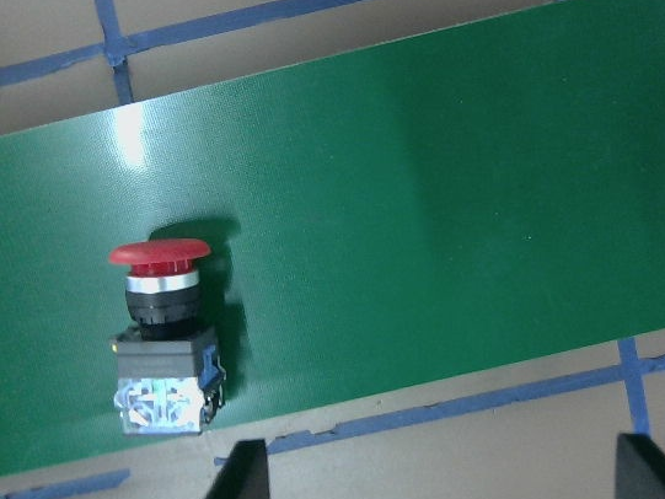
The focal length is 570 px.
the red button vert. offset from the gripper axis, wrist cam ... 4.4 centimetres up
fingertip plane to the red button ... 7.8 centimetres
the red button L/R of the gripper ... left
